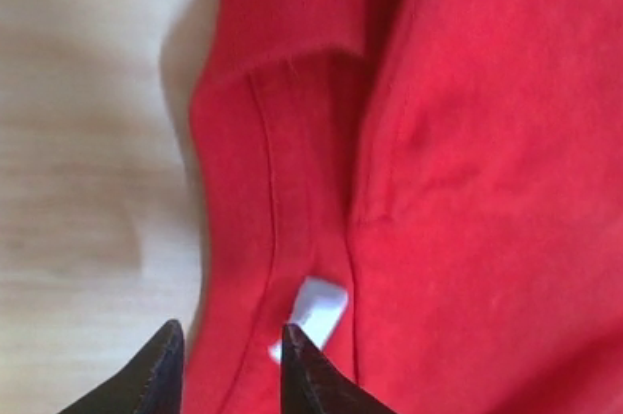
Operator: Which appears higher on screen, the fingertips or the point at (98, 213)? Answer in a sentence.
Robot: In the picture, the point at (98, 213) appears higher than the fingertips.
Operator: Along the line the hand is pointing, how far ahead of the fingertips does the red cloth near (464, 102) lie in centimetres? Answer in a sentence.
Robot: Depth-wise, along the approach, the red cloth near (464, 102) lies in front of the fingers by 4.5 cm.
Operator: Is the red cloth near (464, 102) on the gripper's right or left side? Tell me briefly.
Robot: The red cloth near (464, 102) lies to the gripper's right.
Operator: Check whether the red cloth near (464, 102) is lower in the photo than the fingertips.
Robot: No.
